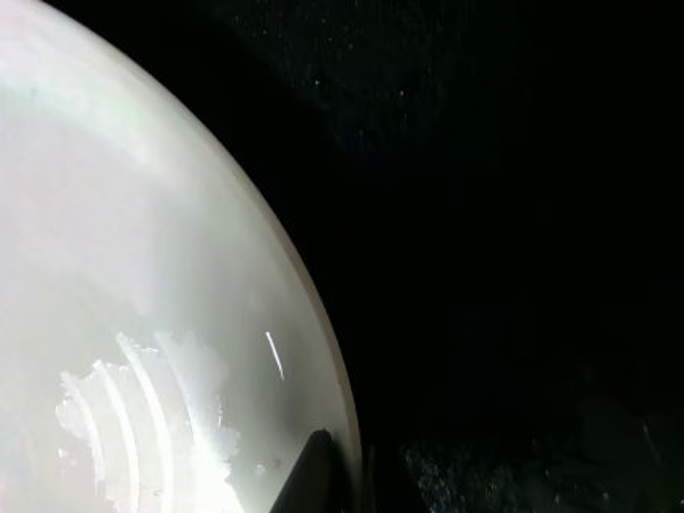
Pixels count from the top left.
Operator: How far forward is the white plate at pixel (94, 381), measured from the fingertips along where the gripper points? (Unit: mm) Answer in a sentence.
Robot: Along the gripper's pointing direction, the white plate lies ahead of the fingertips by 14 mm.
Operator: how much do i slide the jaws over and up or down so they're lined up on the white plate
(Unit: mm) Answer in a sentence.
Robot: To center the white plate on the tool axis, the gripper moves 50 mm to the left and 10 mm up.
